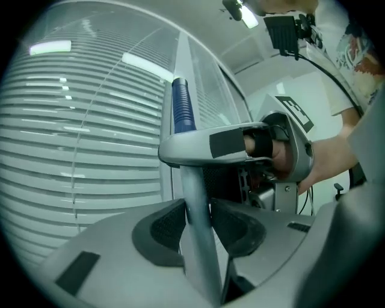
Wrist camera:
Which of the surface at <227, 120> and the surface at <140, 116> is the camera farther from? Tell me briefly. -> I'd go with the surface at <227, 120>.
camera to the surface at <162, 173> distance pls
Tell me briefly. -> It's 6.3 in away.
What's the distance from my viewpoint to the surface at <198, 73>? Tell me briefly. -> Somewhere near 15.1 in.
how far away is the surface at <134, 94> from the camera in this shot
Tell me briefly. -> 5.8 in or so.
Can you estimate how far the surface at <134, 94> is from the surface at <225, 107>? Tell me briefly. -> Roughly 18.7 in in a straight line.
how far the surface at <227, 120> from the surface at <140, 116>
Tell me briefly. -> Estimated: 16.6 in.
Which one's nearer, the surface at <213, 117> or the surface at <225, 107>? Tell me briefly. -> The surface at <213, 117>, I think.
